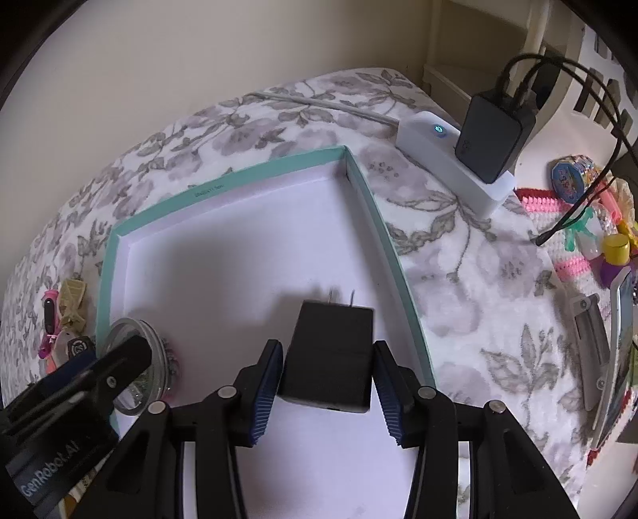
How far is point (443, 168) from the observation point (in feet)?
0.58

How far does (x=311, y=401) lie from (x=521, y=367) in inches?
6.02

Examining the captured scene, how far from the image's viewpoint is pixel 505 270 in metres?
0.15

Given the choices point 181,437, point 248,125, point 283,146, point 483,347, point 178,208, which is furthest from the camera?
point 248,125

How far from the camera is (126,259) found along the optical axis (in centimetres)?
18.3

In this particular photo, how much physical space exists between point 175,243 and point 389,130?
235 millimetres

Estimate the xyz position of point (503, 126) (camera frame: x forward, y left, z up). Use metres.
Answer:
(0.101, -0.114, 0.099)

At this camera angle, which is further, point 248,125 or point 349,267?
point 248,125

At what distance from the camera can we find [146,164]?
0.790 ft

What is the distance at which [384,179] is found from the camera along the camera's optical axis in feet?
0.63

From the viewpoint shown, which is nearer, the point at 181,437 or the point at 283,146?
the point at 181,437

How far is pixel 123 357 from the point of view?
0.08 metres

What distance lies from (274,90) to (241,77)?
6.8 centimetres

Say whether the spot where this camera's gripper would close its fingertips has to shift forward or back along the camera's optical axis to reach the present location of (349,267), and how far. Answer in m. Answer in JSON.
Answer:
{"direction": "forward", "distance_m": 0.034}

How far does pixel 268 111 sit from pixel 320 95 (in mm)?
72

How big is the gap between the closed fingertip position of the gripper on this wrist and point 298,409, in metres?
0.04

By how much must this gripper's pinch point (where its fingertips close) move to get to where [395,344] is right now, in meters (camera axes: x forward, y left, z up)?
(0.013, -0.043, -0.002)

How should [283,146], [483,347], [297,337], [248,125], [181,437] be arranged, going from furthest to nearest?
[248,125] → [283,146] → [483,347] → [297,337] → [181,437]

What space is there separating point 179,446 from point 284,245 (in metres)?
0.14

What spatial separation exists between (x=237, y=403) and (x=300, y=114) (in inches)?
11.19

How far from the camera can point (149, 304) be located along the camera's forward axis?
166 millimetres

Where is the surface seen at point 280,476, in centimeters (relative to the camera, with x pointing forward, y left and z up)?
(11.8, 2.7, -12.4)

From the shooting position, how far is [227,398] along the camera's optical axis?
0.235ft

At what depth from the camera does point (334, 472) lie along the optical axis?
0.386 feet

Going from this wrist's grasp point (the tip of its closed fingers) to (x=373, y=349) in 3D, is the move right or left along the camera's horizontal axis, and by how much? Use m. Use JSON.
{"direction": "right", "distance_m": 0.022}

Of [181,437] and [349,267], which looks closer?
[181,437]

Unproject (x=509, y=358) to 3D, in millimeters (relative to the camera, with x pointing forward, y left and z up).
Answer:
(132, -132, -55)
